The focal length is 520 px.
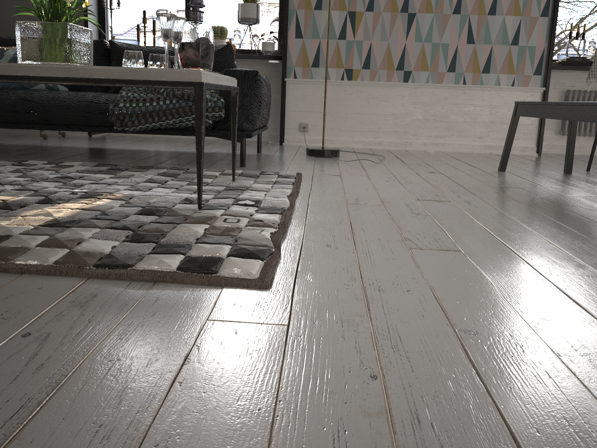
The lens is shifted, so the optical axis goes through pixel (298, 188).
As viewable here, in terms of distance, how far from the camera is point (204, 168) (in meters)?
2.88

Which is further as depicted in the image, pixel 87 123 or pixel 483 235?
pixel 87 123

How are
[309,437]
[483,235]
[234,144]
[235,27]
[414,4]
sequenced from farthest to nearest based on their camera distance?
[235,27], [414,4], [234,144], [483,235], [309,437]

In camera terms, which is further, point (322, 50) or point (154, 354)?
point (322, 50)

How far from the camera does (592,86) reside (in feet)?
15.7

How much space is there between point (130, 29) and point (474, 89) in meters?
34.5

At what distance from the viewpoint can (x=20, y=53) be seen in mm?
2050

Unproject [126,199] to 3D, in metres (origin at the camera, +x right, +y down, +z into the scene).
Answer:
(-0.65, 0.04, 1.97)

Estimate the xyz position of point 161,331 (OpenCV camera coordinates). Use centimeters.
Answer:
(-25, 26, 93)

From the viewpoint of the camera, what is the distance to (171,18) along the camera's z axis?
2033 mm

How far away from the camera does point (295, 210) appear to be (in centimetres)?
198

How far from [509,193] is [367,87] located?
2.30m

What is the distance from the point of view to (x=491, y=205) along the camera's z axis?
224 centimetres

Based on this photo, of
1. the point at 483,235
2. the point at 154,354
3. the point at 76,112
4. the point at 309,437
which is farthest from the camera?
the point at 76,112

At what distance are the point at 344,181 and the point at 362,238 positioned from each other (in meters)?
1.15

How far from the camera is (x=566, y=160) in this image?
132 inches

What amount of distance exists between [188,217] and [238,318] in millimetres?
771

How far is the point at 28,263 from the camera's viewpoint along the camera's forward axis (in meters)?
1.22

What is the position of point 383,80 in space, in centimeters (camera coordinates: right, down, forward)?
(76, -96, 461)

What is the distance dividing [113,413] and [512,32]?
4.65m

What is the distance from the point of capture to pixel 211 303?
1068 mm

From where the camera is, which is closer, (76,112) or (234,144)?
(234,144)

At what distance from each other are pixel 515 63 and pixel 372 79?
125 cm
